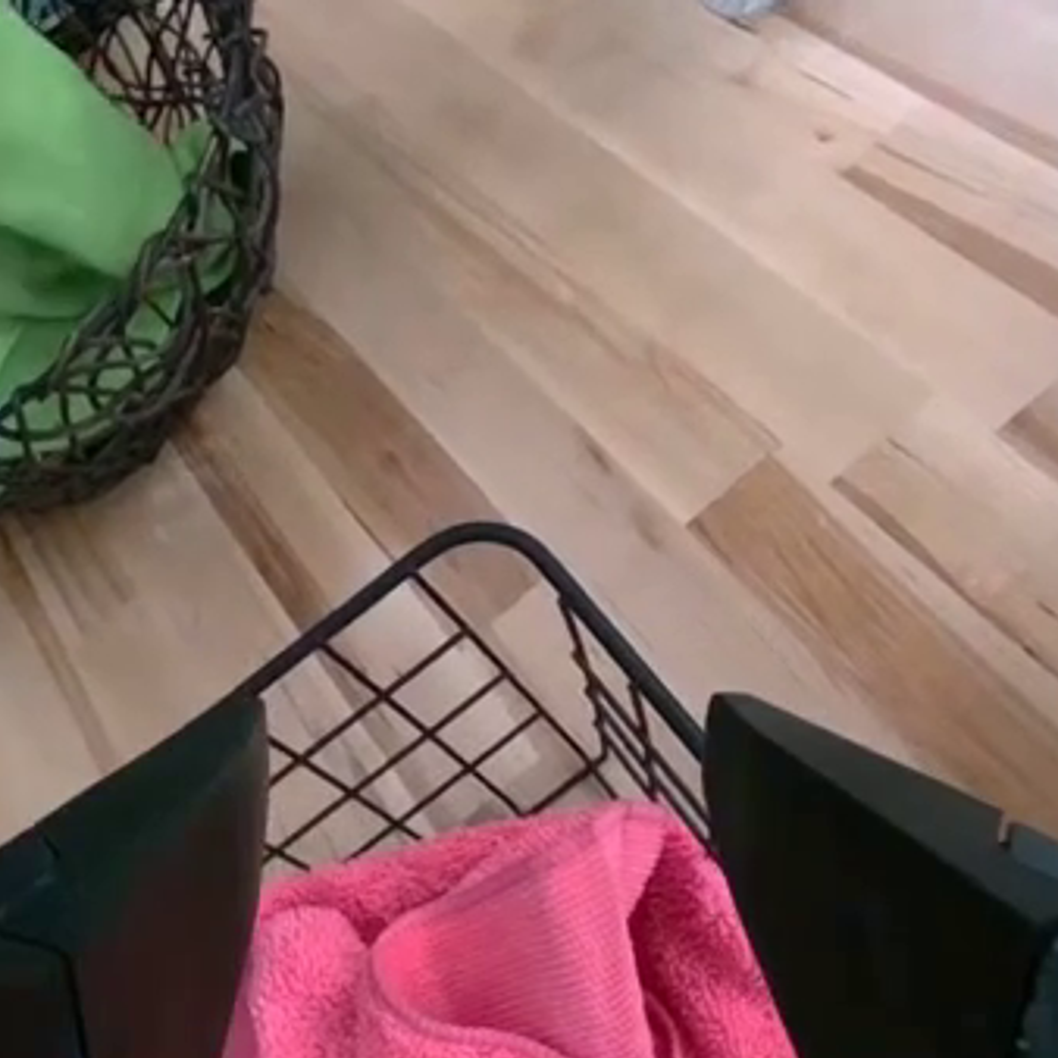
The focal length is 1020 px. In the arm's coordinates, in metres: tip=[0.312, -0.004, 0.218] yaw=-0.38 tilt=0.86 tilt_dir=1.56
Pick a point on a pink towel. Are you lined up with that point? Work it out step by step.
Pink towel: pixel (505, 975)
Spot straight below the gripper: (747, 922)
Gap right in the picture ~ -0.049 m
Gap up in the picture ~ -0.017 m
Picture right, in the arm's axes = (cos(yaw), sin(yaw)) = (cos(-0.38), sin(-0.38)) = (0.929, -0.371)
Picture up, in the arm's axes = (-sin(yaw), cos(yaw)) = (0.371, 0.929)
Move = gap right * picture right + gap up * picture up = -0.049 * (0.929, -0.371) + (-0.017) * (0.371, 0.929) = (-0.052, 0.002) m
New position = tip + move = (0.312, -0.004) + (-0.052, 0.002) = (0.260, -0.002) m
Distance to move = sqrt((-0.052)**2 + 0.002**2) = 0.052 m
Lined up (within 0.02 m)? 0.052 >= 0.02, so no
